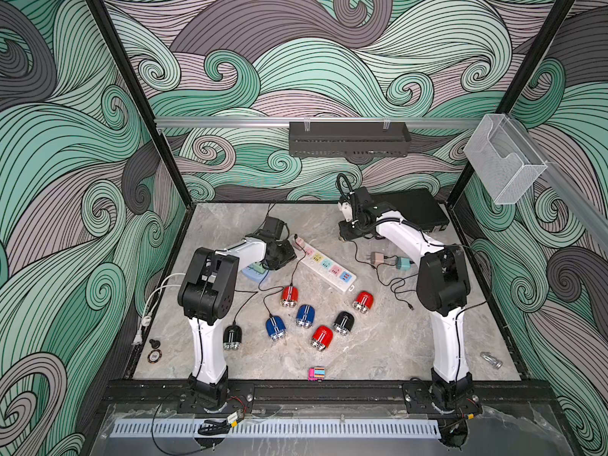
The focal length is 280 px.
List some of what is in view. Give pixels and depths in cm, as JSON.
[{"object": "red shaver near strip", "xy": [290, 294], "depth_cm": 91.9}, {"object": "pink striped small box", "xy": [314, 373], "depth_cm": 76.4}, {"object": "white power cable", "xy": [145, 321], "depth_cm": 91.7}, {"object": "small round copper object", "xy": [154, 356], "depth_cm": 82.1}, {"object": "blue round power socket", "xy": [252, 274], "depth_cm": 97.2}, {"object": "white long power strip", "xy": [321, 267], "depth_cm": 99.0}]
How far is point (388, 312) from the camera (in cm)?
91.4
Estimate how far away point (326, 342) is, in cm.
84.8
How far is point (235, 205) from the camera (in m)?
1.227
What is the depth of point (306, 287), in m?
0.970
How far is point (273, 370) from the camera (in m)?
0.802
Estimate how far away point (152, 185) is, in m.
1.011
